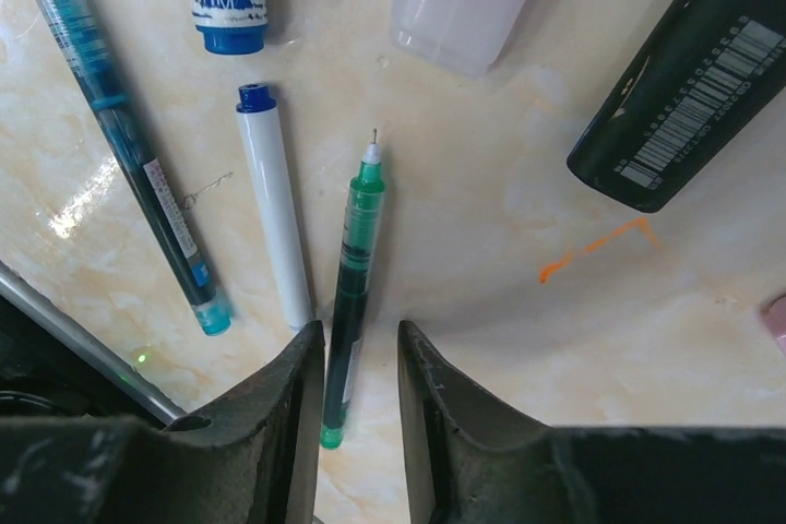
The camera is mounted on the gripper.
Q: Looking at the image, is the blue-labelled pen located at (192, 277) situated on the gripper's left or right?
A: left
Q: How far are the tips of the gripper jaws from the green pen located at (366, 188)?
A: roughly 50 mm
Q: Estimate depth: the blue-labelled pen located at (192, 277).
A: roughly 145 mm
